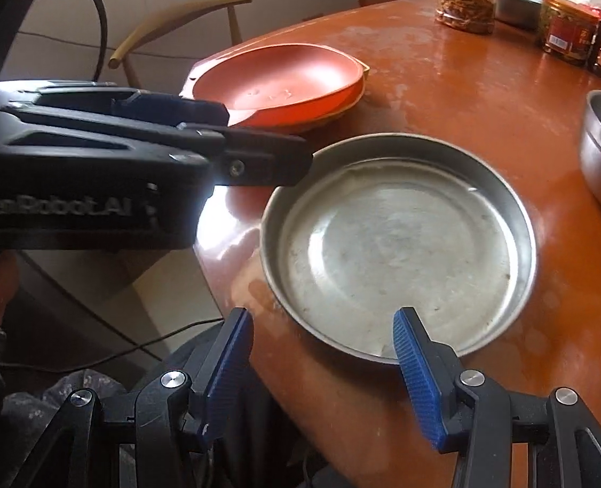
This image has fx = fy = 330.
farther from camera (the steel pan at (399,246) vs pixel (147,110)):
steel pan at (399,246)
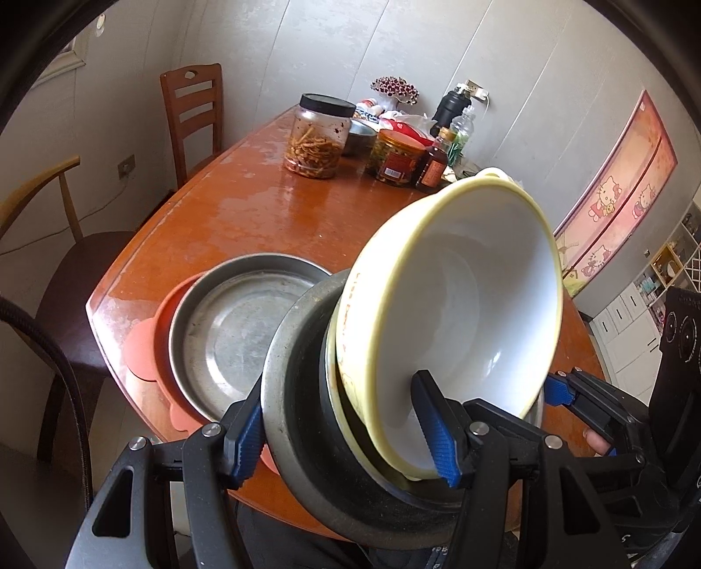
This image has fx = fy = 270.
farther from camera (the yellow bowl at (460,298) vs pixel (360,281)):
yellow bowl at (460,298)
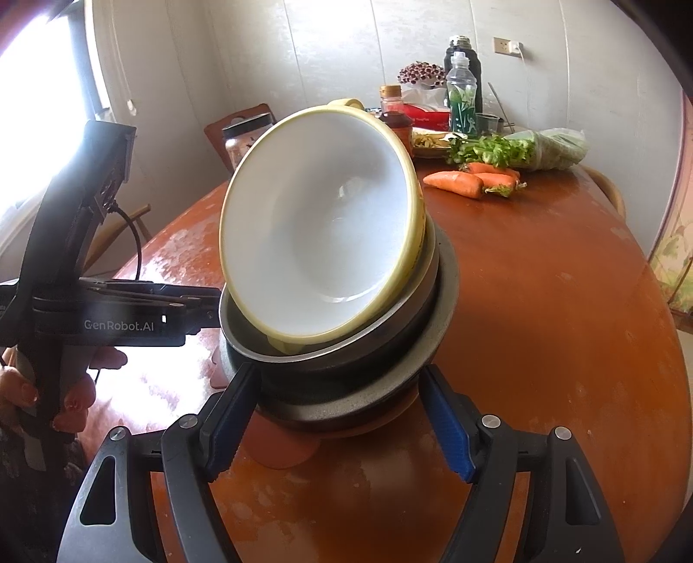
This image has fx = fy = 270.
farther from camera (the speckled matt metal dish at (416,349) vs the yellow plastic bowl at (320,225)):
yellow plastic bowl
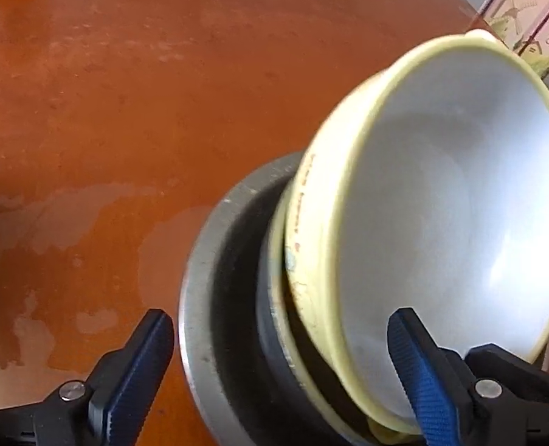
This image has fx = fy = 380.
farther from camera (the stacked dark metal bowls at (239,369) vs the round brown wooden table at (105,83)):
round brown wooden table
